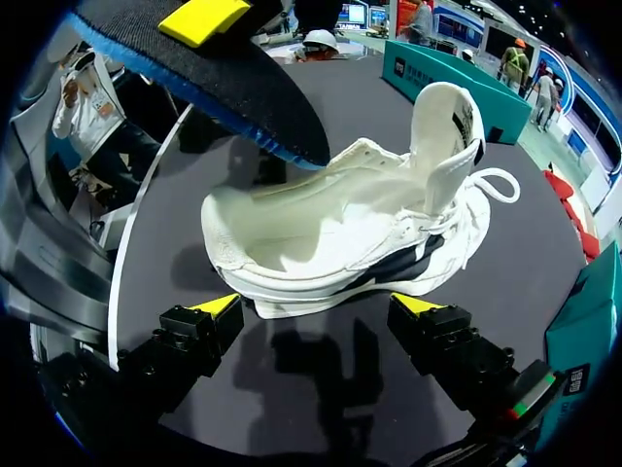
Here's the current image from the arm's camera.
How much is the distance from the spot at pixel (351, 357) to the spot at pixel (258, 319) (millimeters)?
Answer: 97 mm.
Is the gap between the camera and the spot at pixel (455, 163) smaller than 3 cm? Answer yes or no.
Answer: No.
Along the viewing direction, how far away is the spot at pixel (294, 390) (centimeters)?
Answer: 14.3 cm.
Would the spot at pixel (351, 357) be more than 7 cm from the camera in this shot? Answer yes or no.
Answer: Yes.
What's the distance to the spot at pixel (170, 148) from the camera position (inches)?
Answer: 14.8 in.
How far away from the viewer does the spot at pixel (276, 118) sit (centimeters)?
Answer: 7.1 cm.
